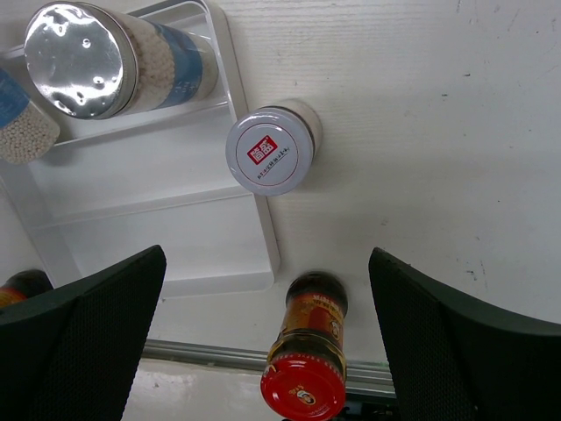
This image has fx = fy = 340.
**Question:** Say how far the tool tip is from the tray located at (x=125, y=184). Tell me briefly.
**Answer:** The tray sits 11.0 in from the gripper's fingertips.

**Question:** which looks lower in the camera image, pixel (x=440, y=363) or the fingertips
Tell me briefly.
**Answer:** Pixel (x=440, y=363) is lower in the camera image.

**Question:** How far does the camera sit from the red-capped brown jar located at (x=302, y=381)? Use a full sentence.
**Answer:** The red-capped brown jar located at (x=302, y=381) is at a depth of 10.1 in.

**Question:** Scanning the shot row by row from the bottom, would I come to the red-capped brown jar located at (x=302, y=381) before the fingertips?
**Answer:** Yep.

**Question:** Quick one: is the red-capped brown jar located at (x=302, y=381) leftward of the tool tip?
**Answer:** Nope.

